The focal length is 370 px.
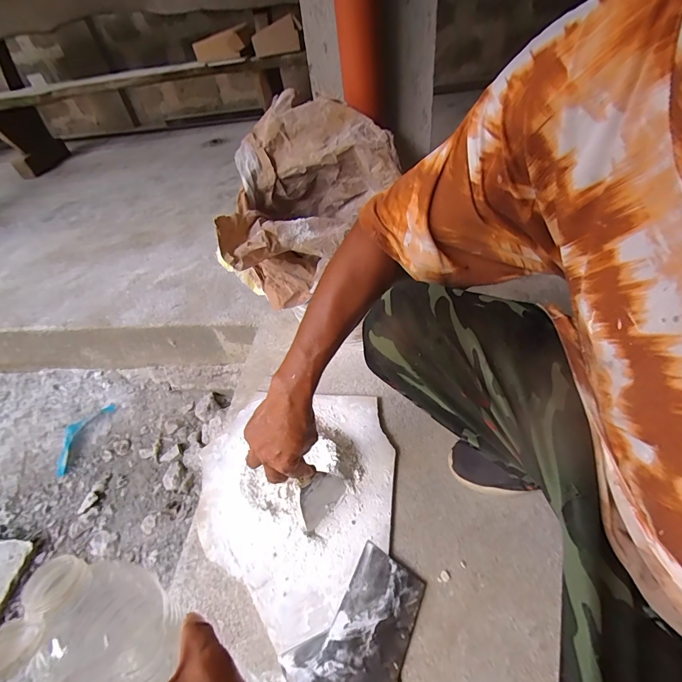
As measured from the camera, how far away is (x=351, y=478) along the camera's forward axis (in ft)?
2.080

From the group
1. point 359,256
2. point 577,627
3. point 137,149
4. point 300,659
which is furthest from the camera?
point 137,149

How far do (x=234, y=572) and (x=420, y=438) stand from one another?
0.386m

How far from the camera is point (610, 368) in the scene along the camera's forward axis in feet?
0.937

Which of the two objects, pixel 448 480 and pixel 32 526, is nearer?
pixel 448 480

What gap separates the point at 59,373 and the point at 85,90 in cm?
162.9

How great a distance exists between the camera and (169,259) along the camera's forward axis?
4.140 ft

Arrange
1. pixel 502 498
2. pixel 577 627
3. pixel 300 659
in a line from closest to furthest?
pixel 577 627 < pixel 300 659 < pixel 502 498

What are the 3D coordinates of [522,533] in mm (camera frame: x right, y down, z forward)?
(278, 295, 564)

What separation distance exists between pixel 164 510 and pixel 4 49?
2542mm

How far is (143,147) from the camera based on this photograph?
7.752 feet

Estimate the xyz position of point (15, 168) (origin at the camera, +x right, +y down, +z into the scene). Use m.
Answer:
(-1.836, -0.976, 2.078)

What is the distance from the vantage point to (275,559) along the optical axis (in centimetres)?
57.6

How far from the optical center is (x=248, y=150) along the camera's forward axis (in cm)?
70.5

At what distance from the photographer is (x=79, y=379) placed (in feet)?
3.894

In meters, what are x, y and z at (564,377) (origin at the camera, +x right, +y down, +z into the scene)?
(0.217, 0.035, 0.358)

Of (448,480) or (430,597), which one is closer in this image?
(430,597)

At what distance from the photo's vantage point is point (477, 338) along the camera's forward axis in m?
0.360

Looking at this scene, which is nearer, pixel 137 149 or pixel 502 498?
pixel 502 498

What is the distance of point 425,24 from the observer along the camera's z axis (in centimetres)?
71.5

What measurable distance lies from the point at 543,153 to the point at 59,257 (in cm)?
162.9

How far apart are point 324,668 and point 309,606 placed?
7.1 cm

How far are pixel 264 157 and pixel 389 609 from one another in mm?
771
